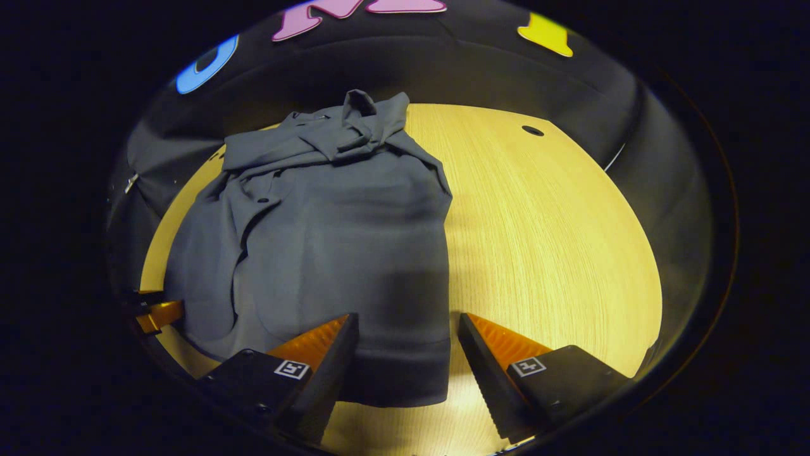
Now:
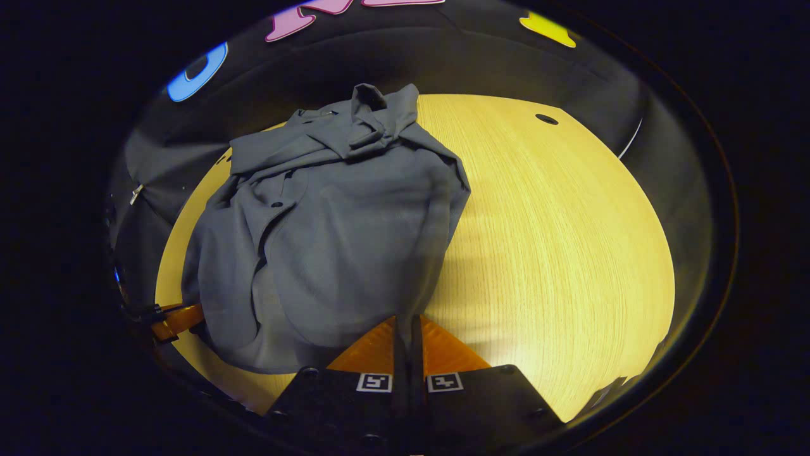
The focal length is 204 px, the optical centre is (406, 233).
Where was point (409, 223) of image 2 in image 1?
[389, 223]
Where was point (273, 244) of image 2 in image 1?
[256, 238]
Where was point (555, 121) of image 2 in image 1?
[541, 133]
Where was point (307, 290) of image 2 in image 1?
[285, 282]
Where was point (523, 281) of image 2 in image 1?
[497, 282]
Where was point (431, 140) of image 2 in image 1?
[415, 147]
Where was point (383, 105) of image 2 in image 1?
[373, 111]
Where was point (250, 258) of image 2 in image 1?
[234, 250]
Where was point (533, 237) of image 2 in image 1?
[508, 241]
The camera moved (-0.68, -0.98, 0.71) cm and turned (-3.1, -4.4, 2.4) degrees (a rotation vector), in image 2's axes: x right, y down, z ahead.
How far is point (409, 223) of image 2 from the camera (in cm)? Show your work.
In image 1: (389, 223)
Lens distortion: small
Corrected for the turn = (389, 223) rotated by (3.1, 4.4, -2.4) degrees = (404, 212)
Parallax in y = 212 - 223 = -11 px
Pixels from centre = 212 - 233 = -21 px
Depth = (focal length · move down - pixels from centre · move ahead) / parallax = (204 · (-0.98) - (-21) · 0.71) / (-11) = (-199.92 - (-14.91)) / (-11) = -185.01 / (-11) = 16.8 cm
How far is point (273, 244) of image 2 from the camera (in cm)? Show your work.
In image 1: (256, 238)
Lens distortion: too large to triangulate
Estimated depth ≈ 16.3 cm
